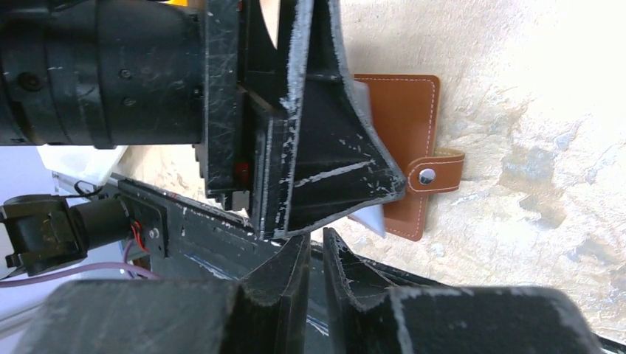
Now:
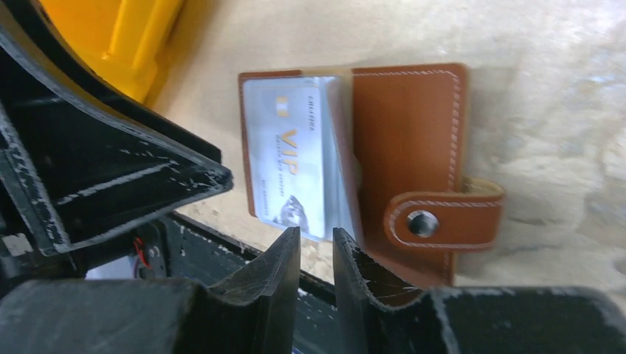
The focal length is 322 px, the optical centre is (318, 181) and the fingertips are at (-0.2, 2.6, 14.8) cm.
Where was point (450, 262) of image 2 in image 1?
[423, 210]
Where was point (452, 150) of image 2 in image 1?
[429, 130]
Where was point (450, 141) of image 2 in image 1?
[428, 124]
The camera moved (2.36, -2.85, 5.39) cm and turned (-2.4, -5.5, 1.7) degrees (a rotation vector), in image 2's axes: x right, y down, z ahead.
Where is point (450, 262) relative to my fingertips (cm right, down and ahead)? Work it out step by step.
Same point in image 1: (423, 210)
Lens distortion: small
Without the rotation = (423, 210) rotated by (2.4, 5.5, -1.7) degrees = (459, 194)
Shift in y = 194 - 262 = -68 px
Pixels from centre = 194 - 181 = 13 px
Depth = (focal length * move down - pixels from centre * move ahead) / shift = (322 * (-2.85) - 13 * 5.39) / (-68) = (-917.7 - 70.07) / (-68) = -987.77 / (-68) = 14.5 cm
Right of the camera = (x - centre x) * depth / focal length = (450 - 318) * 14.5 / 322 = 5.9 cm
Down from the camera = (y - centre y) * depth / focal length = (262 - 181) * 14.5 / 322 = 3.6 cm
Offset = (right, down, depth) - fingertips = (5.9, 3.6, 14.5) - (-0.2, 2.6, 14.8) = (6.1, 1.0, -0.3) cm
Would closing now pinch that exact spot? no
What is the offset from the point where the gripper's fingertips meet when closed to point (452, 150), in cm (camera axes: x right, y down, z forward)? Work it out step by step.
Same point in image 1: (429, 130)
Lens distortion: small
Without the rotation = (429, 130) rotated by (2.4, 5.5, -1.7) degrees = (464, 110)
Shift in y = 110 - 150 = -40 px
Pixels from centre = 110 - 181 = -71 px
Depth = (focal length * move down - pixels from centre * move ahead) / shift = (322 * (-2.85) - (-71) * 5.39) / (-40) = (-917.7 - (-382.69)) / (-40) = -535.01 / (-40) = 13.4 cm
Right of the camera = (x - centre x) * depth / focal length = (452 - 318) * 13.4 / 322 = 5.6 cm
Down from the camera = (y - centre y) * depth / focal length = (150 - 181) * 13.4 / 322 = -1.3 cm
Offset = (right, down, depth) - fingertips = (5.6, -1.3, 13.4) - (-0.2, 2.6, 14.8) = (5.8, -3.9, -1.4) cm
Would closing now pinch that exact spot? no
